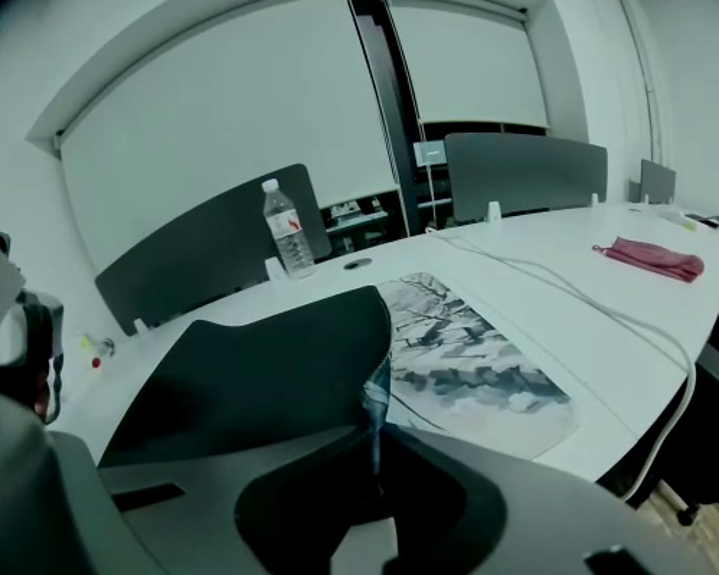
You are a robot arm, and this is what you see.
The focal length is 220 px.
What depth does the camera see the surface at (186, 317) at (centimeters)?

53.6

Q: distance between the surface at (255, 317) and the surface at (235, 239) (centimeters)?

26.4

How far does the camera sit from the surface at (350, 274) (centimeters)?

44.1

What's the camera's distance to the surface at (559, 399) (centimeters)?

10.3

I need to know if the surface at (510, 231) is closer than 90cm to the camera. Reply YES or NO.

YES.

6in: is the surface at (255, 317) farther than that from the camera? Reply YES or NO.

YES.

